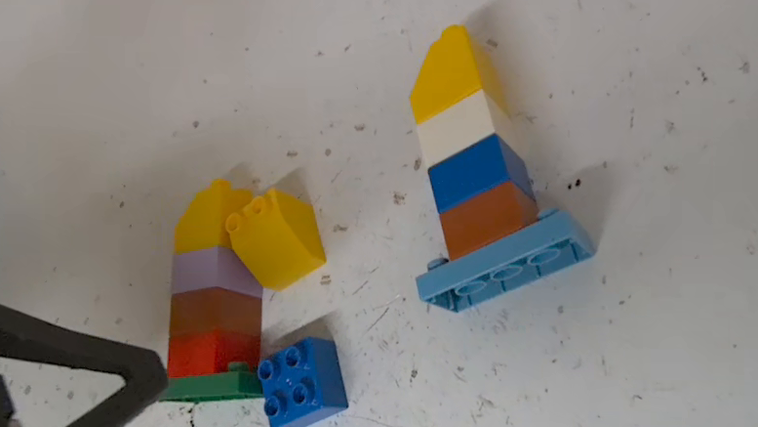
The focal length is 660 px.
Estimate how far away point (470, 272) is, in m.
0.247
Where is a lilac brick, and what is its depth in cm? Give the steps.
Pixel: (209, 267)
Opposite edges: (172, 268), (248, 271)
Apparent size = √((248 − 172)² + (271 − 268)²) = 76 px
Physical size ≈ 3.8 cm
Distance = focal length × physical size ÷ apparent size = 660 × 3.8 ÷ 76 = 33.0 cm
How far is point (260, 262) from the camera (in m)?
0.317
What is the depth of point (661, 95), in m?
0.261
